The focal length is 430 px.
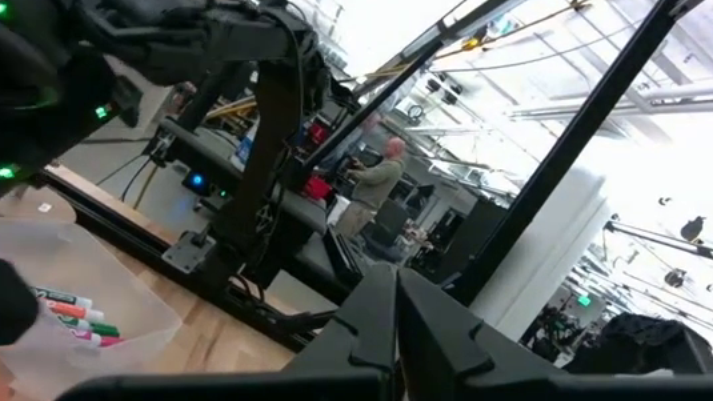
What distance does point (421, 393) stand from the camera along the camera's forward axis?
0.080m

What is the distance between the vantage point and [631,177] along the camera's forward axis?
372.0cm

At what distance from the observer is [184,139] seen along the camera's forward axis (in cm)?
97.5

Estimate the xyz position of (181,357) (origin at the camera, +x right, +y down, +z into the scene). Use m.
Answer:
(-0.208, 0.187, 0.509)

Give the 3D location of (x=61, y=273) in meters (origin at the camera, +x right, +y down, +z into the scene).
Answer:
(-0.324, 0.081, 0.471)

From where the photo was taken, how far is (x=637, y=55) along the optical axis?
68.3cm

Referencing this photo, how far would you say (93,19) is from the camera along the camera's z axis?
22.3 cm

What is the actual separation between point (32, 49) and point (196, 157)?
2.684ft

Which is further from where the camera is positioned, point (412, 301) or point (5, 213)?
point (5, 213)

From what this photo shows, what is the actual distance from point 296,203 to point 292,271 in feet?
0.559

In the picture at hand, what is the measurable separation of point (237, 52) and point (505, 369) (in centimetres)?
32.1

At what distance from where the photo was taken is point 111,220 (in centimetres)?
67.9

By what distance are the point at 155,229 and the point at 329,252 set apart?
536 mm

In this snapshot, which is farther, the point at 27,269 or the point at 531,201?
the point at 531,201

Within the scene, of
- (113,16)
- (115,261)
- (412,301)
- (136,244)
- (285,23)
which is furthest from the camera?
(136,244)

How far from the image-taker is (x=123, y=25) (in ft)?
0.801

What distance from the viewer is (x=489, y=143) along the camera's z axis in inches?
191.44

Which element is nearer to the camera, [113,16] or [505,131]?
[113,16]

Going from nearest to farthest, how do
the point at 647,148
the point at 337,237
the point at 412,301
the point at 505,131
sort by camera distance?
the point at 412,301
the point at 337,237
the point at 647,148
the point at 505,131

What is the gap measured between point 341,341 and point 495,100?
5.138 m

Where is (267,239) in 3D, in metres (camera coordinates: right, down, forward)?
(-0.144, 0.063, 0.697)

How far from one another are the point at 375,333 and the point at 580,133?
0.740m

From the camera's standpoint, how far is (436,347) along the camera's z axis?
7.0cm
